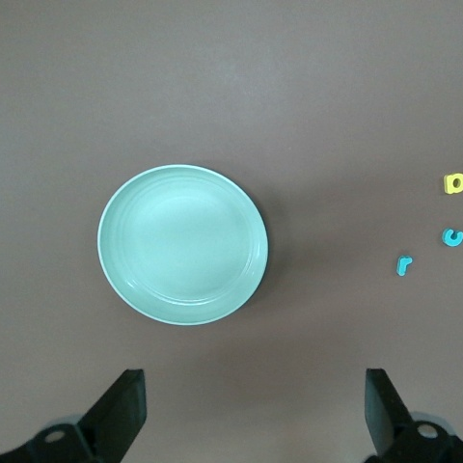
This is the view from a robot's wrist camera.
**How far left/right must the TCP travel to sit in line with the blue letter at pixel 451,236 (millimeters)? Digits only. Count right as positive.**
233

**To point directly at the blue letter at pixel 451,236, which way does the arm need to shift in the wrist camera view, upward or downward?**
up

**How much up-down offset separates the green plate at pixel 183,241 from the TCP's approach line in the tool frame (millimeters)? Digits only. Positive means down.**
-29

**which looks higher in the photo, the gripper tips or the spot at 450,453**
the gripper tips

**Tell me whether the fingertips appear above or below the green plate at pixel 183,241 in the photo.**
below

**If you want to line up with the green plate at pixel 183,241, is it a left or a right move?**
left

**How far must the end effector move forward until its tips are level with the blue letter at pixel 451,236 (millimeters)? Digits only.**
323

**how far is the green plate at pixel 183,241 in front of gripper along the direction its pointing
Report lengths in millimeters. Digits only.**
297

